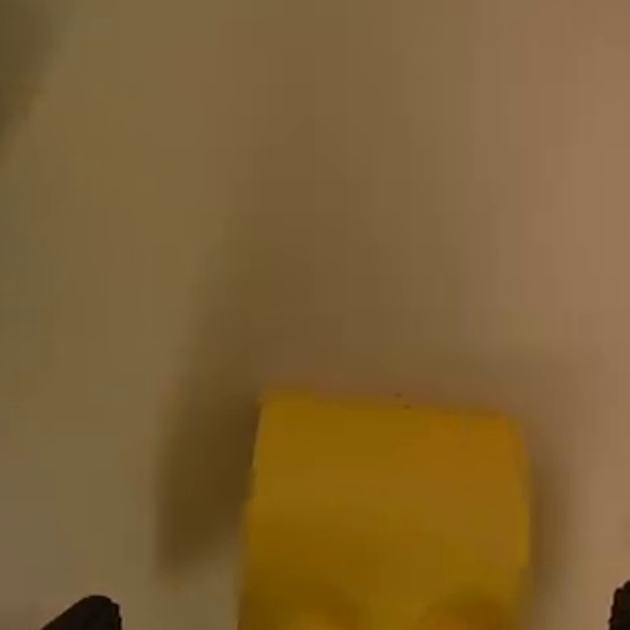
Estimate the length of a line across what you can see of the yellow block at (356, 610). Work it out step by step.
Physical size ≈ 3.2 cm
Edge pixels: (239, 605), (524, 618)
Size in pixels = √((524 - 239)² + (618 - 605)²) = 285 px
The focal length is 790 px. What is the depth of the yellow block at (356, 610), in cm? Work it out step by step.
Depth = focal length · physical size / size in pixels = 790 · 3.2 / 285 = 8.9 cm
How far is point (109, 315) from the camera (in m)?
0.101
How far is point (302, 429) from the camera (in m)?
0.093
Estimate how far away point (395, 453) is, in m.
0.092
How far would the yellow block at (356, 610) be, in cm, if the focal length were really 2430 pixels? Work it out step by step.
Depth = focal length · physical size / size in pixels = 2430 · 3.2 / 285 = 27.3 cm
